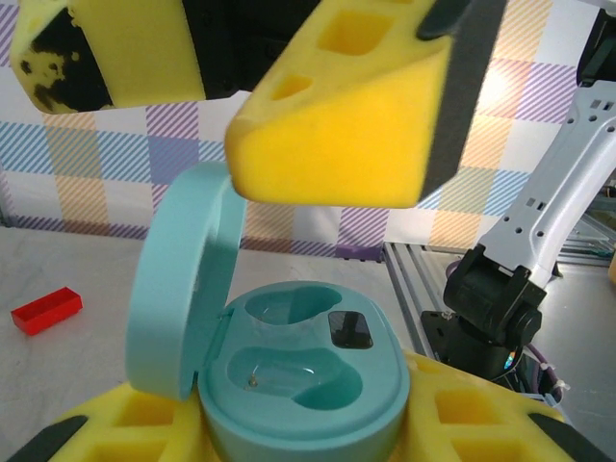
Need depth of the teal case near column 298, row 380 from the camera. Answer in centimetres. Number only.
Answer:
7.3
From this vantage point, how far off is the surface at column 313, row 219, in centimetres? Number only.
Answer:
71.4
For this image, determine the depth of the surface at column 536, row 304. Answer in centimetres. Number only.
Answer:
35.9
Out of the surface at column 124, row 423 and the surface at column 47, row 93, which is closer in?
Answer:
surface at column 124, row 423
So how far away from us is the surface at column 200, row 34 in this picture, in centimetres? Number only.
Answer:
12.9
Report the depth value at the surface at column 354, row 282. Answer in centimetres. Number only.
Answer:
59.8
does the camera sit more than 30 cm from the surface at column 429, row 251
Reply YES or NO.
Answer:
YES.
